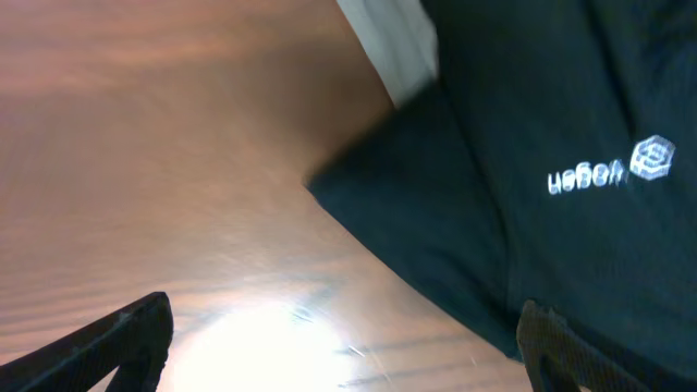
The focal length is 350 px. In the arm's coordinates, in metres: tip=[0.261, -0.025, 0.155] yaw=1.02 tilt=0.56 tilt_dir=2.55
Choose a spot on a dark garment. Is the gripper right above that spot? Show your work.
Dark garment: pixel (567, 82)
Spot straight below the gripper: (340, 271)
Offset right in the picture ~ 0.156 m
Offset up in the picture ~ 0.132 m
Picture right, in the arm's axes = (cos(yaw), sin(yaw)) = (cos(1.02), sin(1.02)) = (0.523, 0.852)
Picture up, in the arm's axes = (-sin(yaw), cos(yaw)) = (-0.852, 0.523)
Move = offset right * picture right + offset up * picture up = 0.156 * (0.523, 0.852) + 0.132 * (-0.852, 0.523) = (-0.031, 0.202) m
Goal = tip + move = (0.261, -0.025) + (-0.031, 0.202) = (0.230, 0.177) m
Length of the move = sqrt((-0.031)**2 + 0.202**2) = 0.204 m
Lined up (within 0.02 m)? 0.204 >= 0.02, so no
